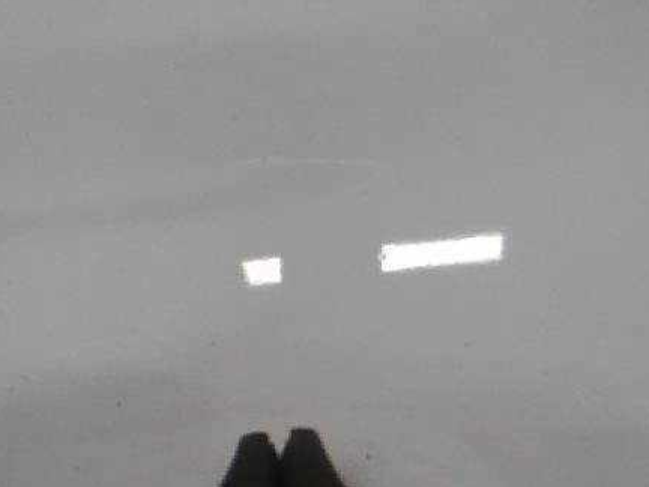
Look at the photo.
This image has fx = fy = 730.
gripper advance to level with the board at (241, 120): 62 mm
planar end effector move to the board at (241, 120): 8 mm to the left, 48 mm up
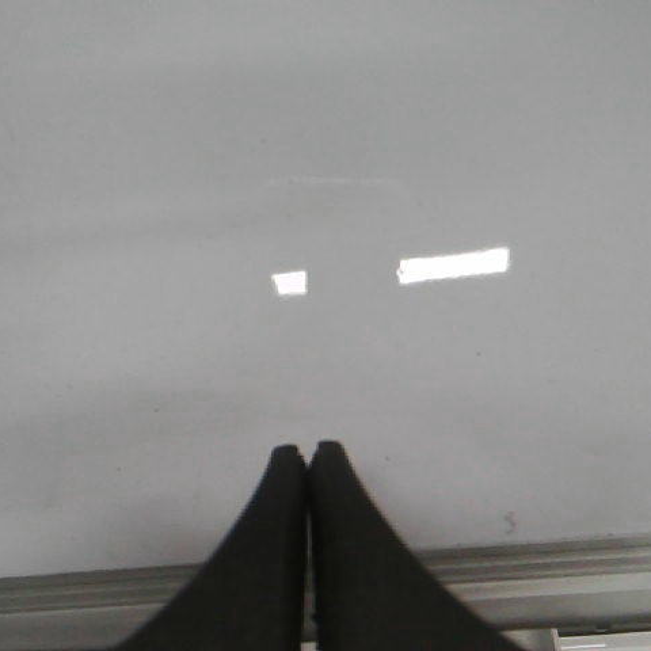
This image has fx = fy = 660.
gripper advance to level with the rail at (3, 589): 36 mm
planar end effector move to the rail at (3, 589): 76 mm to the left, 54 mm down
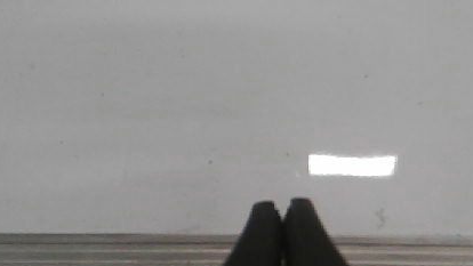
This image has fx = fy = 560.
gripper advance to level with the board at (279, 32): 65 mm
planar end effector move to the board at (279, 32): 1 mm to the left, 28 mm up
